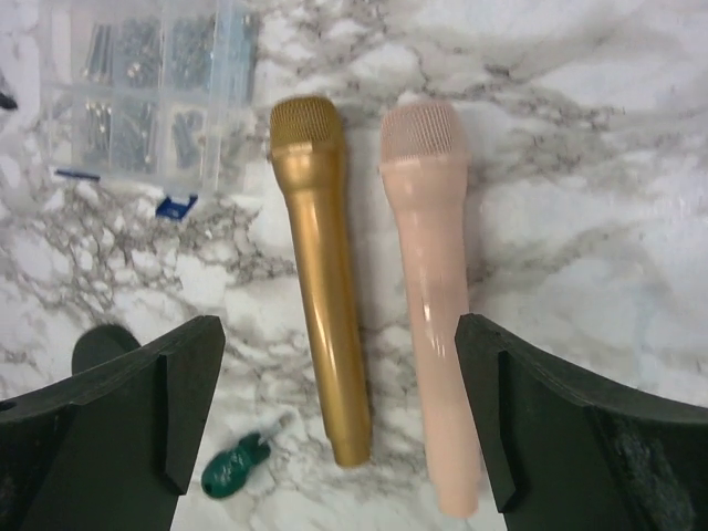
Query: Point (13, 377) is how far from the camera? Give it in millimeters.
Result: Approximately 526 millimetres.
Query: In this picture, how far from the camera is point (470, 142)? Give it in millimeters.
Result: 245 millimetres, roughly.
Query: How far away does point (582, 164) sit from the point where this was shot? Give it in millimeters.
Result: Maybe 221 millimetres.
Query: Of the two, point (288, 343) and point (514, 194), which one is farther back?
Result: Point (288, 343) is farther.
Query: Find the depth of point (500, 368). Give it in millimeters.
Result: Around 108 millimetres.
